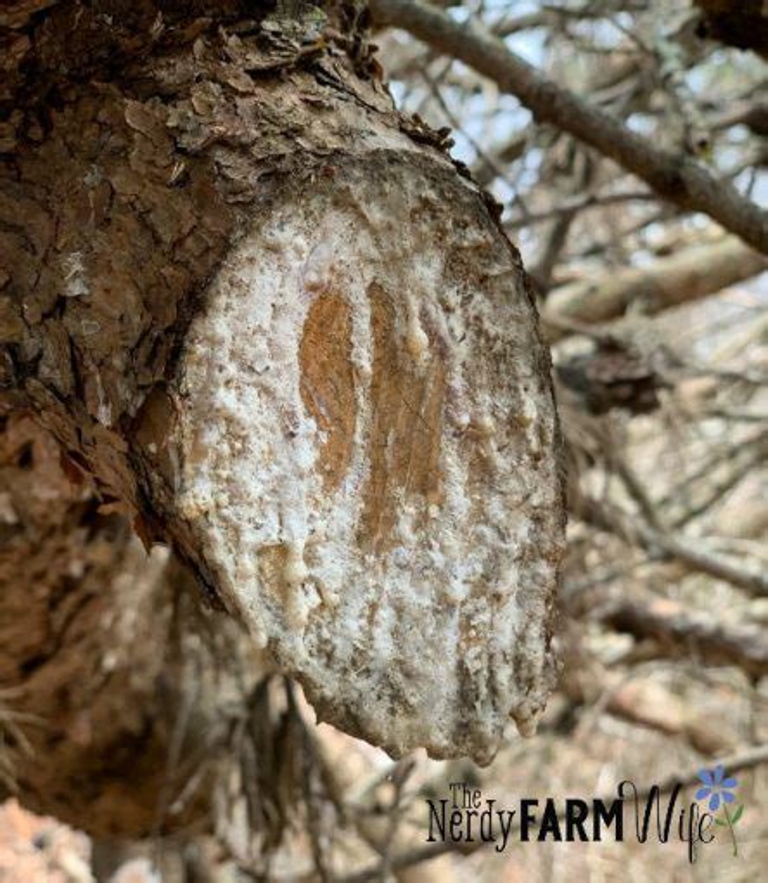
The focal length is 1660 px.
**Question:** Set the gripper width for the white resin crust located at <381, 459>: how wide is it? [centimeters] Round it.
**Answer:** 7

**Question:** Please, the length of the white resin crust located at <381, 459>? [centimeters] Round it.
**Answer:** 12

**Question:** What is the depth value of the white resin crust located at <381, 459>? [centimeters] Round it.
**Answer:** 32

